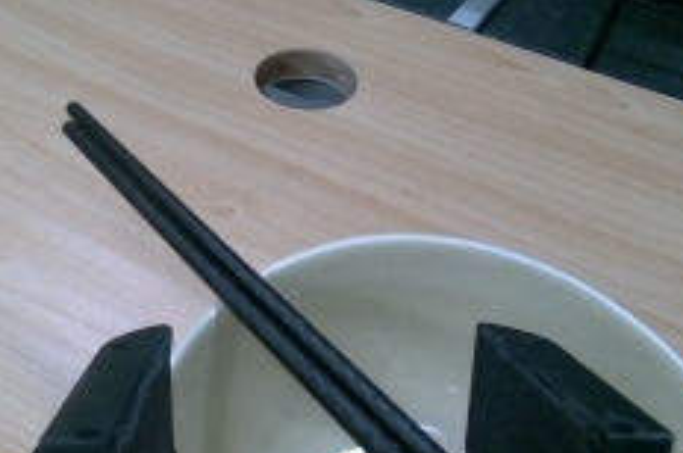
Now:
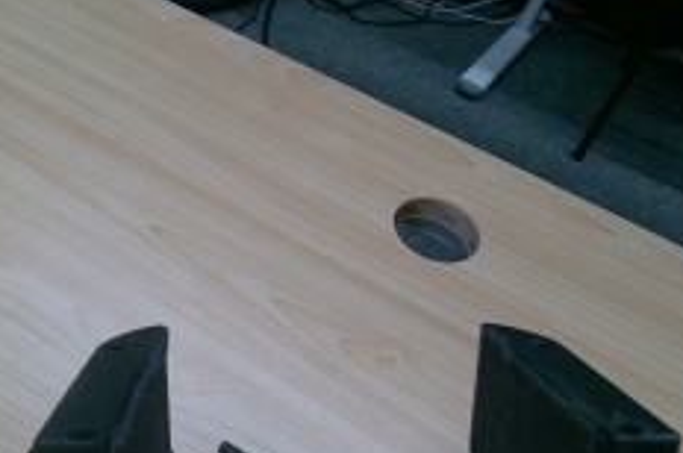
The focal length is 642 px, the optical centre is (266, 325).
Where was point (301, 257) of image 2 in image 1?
[137, 116]
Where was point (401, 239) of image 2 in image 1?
[261, 91]
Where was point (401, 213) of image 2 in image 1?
[267, 66]
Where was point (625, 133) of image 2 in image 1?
[629, 61]
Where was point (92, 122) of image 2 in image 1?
out of view
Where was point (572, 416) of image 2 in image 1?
on the gripper
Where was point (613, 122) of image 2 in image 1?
[615, 50]
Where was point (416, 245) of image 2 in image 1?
[283, 99]
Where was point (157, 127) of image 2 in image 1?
out of view
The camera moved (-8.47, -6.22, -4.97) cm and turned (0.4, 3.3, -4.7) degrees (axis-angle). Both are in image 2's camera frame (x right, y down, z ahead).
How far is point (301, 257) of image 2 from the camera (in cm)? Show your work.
In image 1: (137, 116)
Lens distortion: small
Corrected for the turn = (137, 116) rotated by (-0.4, -3.3, 4.7) degrees = (116, 107)
Shift in x = 116 − 301 = -185 px
Pixels from centre = 116 − 266 = -150 px
Depth = (focal length × move right − pixels from centre × move ahead) ÷ shift = (642 × (-8.47) − (-150) × (-4.97)) ÷ (-185) = (-5437.74 − 745.5) ÷ (-185) = -6183.24 ÷ (-185) = 33.4 cm
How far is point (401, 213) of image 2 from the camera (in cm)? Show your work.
In image 1: (267, 66)
Lens distortion: small
Corrected for the turn = (267, 66) rotated by (-0.4, -3.3, 4.7) degrees = (251, 70)
Shift in x = 251 − 401 = -150 px
Pixels from centre = 251 − 266 = -15 px
Depth = (focal length × move right − pixels from centre × move ahead) ÷ shift = (642 × (-8.47) − (-15) × (-4.97)) ÷ (-150) = (-5437.74 − 74.55) ÷ (-150) = -5512.29 ÷ (-150) = 36.7 cm
